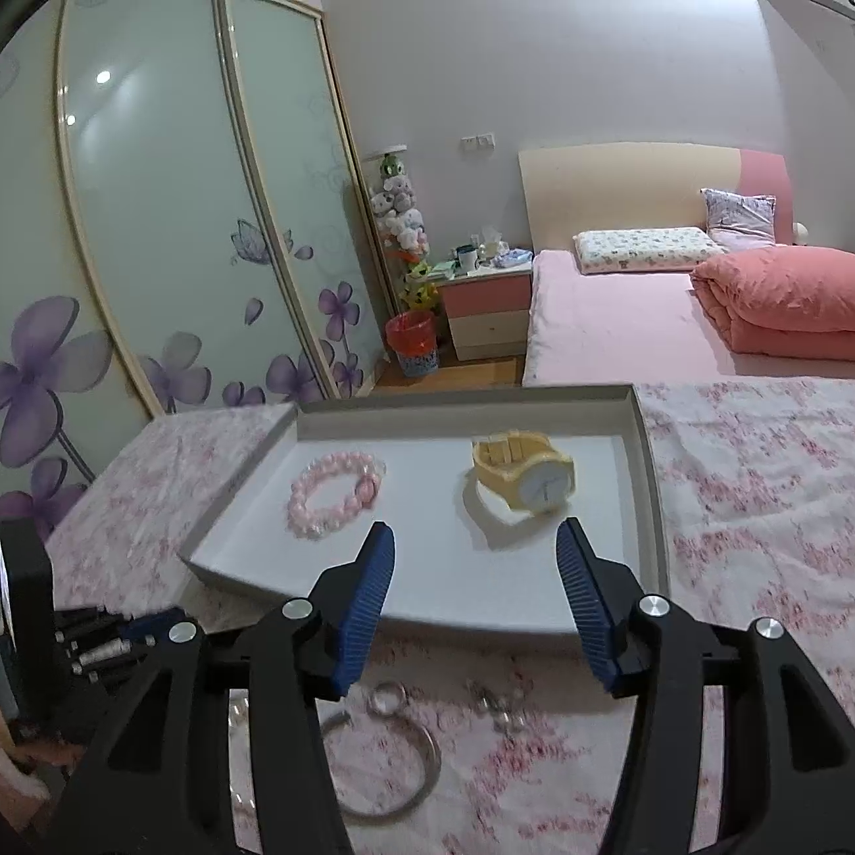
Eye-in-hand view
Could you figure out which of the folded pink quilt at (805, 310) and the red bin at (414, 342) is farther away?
red bin
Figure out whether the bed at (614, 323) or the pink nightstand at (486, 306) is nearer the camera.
bed
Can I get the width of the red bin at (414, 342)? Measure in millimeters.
240
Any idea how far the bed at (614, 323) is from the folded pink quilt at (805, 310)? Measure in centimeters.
60.1
